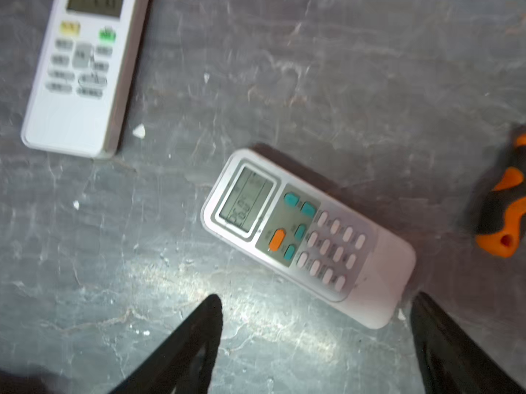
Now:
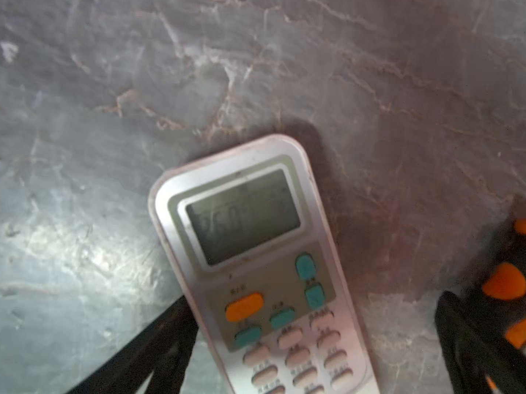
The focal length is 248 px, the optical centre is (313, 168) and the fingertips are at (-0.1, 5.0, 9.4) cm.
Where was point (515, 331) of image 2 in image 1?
[515, 206]
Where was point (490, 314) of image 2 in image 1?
[495, 201]
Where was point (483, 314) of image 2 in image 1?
[490, 203]
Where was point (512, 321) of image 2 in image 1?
[511, 200]
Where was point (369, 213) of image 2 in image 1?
[390, 142]
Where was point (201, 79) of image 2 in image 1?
[285, 77]
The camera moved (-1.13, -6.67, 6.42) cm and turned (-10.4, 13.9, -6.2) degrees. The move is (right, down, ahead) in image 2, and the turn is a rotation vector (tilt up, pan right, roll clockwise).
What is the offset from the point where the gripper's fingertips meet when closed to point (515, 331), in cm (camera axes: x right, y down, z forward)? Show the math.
In image 1: (515, 206)
Lens distortion: small
With the camera's turn undone = (515, 206) rotated by (10.4, -13.9, 6.2) degrees = (426, 174)
Shift in y = 174 - 331 = -157 px
Pixels from centre = 174 - 168 = 6 px
Depth = (focal length * move down - pixels from centre * move ahead) / shift = (248 * (-6.67) - 6 * 6.42) / (-157) = (-1654.16 - 38.52) / (-157) = -1692.68 / (-157) = 10.8 cm
Right of the camera: about 8.9 cm
Down from the camera: about 6.7 cm
Offset = (right, down, depth) - fingertips = (8.9, 6.7, 10.8) - (-0.1, 5.0, 9.4) = (9.0, 1.7, 1.4) cm
If I closed now, would that point be between the fingertips? no
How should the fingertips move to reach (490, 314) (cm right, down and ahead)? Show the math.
In image 1: (495, 201)
Lens distortion: small
With the camera's turn undone = (495, 201) rotated by (10.4, -13.9, 6.2) degrees = (412, 168)
Shift in y = 168 - 314 = -146 px
Pixels from centre = 168 - 168 = 0 px
Depth = (focal length * move down - pixels from centre * move ahead) / shift = (248 * (-6.67) - 0 * 6.42) / (-146) = (-1654.16 - 0) / (-146) = -1654.16 / (-146) = 11.3 cm
Right of the camera: about 8.1 cm
Down from the camera: about 6.3 cm
Offset = (right, down, depth) - fingertips = (8.1, 6.3, 11.3) - (-0.1, 5.0, 9.4) = (8.2, 1.3, 1.9) cm
If I closed now, would that point be between the fingertips? no
